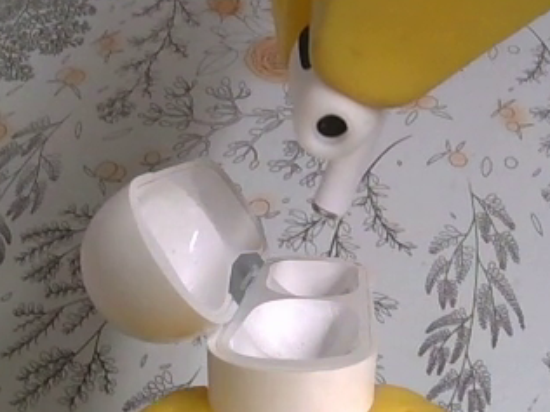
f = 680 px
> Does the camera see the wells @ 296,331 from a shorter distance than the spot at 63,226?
yes
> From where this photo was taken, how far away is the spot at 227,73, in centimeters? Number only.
33.2
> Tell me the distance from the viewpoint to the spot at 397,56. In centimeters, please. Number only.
8.7
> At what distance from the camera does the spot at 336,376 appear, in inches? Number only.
3.0
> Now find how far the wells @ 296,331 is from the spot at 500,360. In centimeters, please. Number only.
16.8
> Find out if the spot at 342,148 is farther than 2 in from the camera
yes
